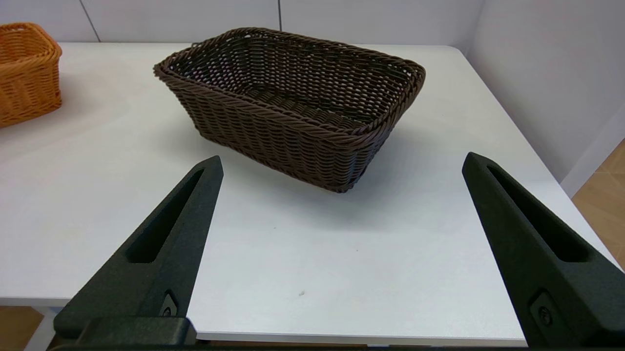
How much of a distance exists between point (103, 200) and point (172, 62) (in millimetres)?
182

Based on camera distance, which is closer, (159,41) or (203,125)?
(203,125)

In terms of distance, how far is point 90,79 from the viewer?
0.572m

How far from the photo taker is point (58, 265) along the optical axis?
0.285 meters

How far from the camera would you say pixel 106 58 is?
25.31 inches

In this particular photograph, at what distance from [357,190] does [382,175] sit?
40 mm

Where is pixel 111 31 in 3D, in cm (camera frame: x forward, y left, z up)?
(68.4, 44.2, 31.9)

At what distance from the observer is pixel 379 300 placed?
258 millimetres

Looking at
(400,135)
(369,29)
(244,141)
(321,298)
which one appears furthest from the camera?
(369,29)

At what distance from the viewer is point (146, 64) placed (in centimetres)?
61.5

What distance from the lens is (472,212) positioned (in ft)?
1.069

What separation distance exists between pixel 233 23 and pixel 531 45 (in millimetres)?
543

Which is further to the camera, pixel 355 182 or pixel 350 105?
pixel 350 105

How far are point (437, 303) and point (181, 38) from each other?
71.1cm

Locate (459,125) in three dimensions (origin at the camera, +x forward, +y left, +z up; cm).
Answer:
(44.5, -20.8, 7.4)

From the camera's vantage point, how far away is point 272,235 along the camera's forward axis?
0.307m

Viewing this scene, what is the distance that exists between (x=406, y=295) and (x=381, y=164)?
6.64 inches

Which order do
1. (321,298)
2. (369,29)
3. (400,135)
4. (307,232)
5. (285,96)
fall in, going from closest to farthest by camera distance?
1. (321,298)
2. (307,232)
3. (400,135)
4. (285,96)
5. (369,29)

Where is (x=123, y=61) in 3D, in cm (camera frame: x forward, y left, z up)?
(62.9, 38.2, 23.4)

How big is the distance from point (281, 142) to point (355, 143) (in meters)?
0.088

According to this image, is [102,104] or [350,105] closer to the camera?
[350,105]

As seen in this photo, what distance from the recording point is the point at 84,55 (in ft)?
2.143

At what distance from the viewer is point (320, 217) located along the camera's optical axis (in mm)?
324
